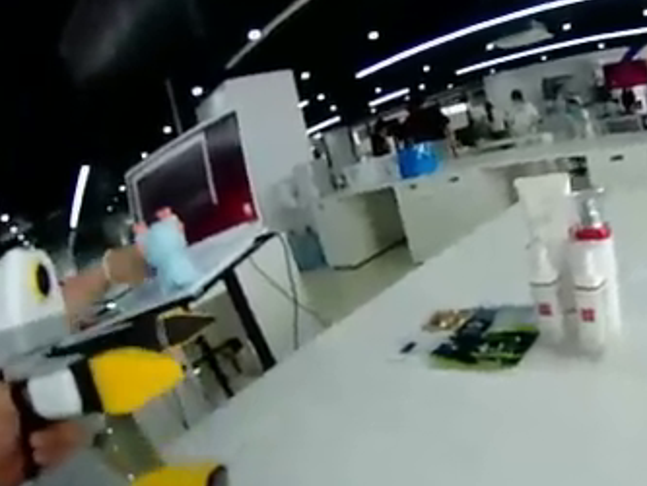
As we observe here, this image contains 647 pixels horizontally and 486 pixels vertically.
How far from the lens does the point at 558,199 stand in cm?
35.9

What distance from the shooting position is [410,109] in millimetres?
4884

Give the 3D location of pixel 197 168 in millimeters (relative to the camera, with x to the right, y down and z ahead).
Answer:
(-259, -150, 781)

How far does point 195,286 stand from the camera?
1.803ft

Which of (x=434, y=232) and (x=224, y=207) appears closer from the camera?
(x=224, y=207)

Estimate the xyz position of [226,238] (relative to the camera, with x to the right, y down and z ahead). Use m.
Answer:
(-0.179, -0.012, 0.732)

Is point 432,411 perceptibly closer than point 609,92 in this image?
Yes

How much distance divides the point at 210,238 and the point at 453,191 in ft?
7.879

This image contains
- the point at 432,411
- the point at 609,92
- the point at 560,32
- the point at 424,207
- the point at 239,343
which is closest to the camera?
the point at 432,411

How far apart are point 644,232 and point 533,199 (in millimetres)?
421

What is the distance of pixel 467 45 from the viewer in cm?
494.4

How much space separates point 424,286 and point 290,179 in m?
4.079

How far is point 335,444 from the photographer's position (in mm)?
374

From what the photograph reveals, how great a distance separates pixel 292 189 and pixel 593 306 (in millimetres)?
4395

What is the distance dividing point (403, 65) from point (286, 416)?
18.871ft

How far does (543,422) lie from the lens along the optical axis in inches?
11.05

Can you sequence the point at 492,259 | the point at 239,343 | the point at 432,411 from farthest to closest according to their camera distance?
1. the point at 239,343
2. the point at 492,259
3. the point at 432,411

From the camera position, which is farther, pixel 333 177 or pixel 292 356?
pixel 333 177

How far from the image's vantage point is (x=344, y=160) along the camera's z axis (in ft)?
17.595

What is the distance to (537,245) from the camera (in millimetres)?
372

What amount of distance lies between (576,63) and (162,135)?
5.839 meters

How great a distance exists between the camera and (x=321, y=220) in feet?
13.492

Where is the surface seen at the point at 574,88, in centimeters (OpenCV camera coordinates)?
(313.7, -220.3, 440.4)
